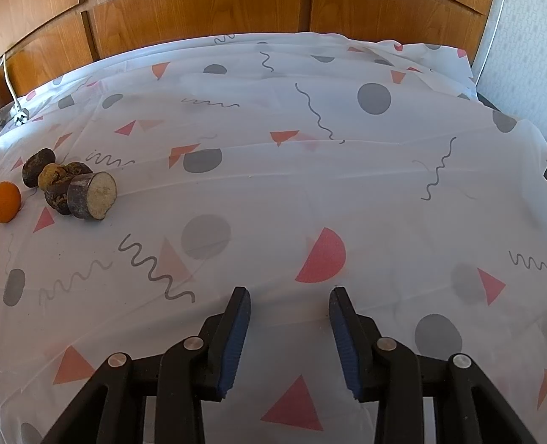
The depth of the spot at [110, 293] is 12.3 centimeters.
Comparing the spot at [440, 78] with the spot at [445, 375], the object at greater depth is the spot at [440, 78].
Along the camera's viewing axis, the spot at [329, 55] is 32.6 centimeters out.
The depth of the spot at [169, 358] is 6.5 centimeters.
